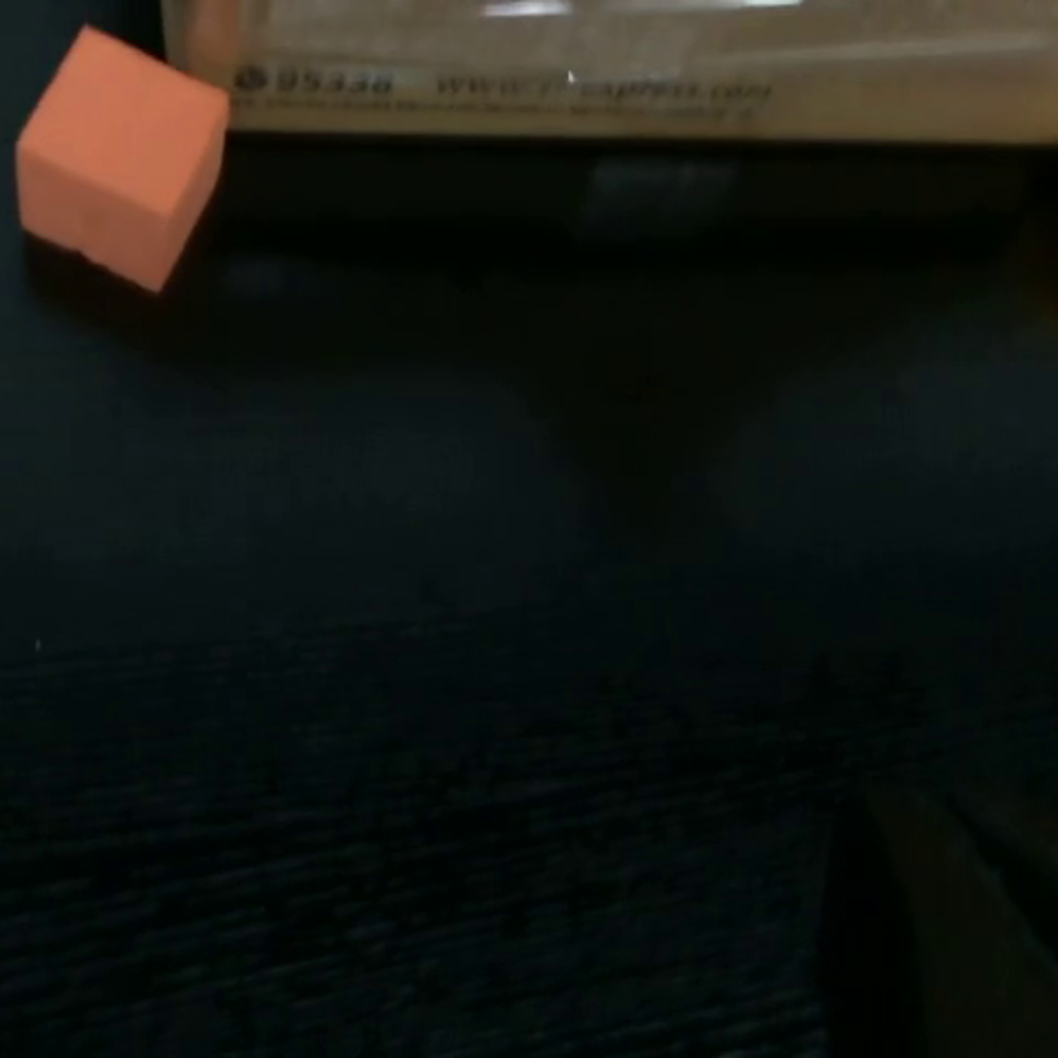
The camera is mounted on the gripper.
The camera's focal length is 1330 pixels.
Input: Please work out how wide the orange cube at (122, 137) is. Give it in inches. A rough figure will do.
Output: ~2 in.
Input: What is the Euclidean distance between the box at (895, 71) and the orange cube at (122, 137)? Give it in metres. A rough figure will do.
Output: ~0.21 m.
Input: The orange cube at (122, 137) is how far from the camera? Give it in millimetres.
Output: ~315 mm.
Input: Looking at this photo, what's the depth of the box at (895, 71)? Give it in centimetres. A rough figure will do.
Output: ~37 cm.
